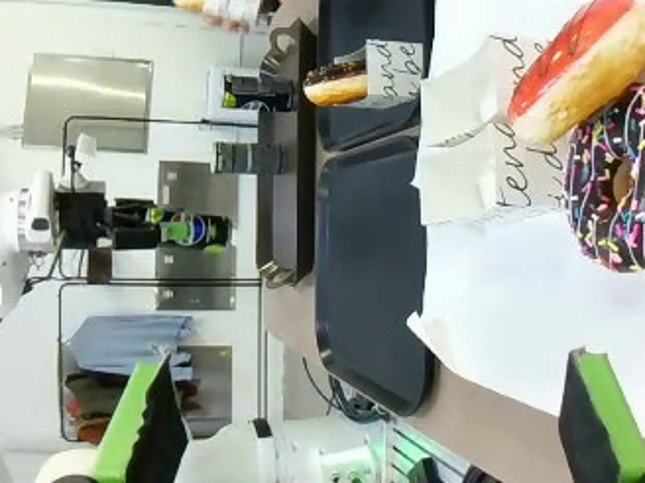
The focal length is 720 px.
In terms of distance to the camera, which is greater: point 526,366 or point 34,32?

point 34,32

Tell me the distance from the camera to point 67,6. (Unit: feet)

13

Which one is closer up, point 8,381 or point 439,279?

point 439,279

What distance is there between point 34,32 and point 439,279, in feet?

13

Distance between point 67,6 and point 526,366 please
(Unit: feet)

13

Camera distance of point 185,311, in feet?

14

is point 520,319 closer than 0.8 feet to the camera
(yes/no)

no

Distance between point 185,311 and point 520,319 please
(Unit: feet)

13

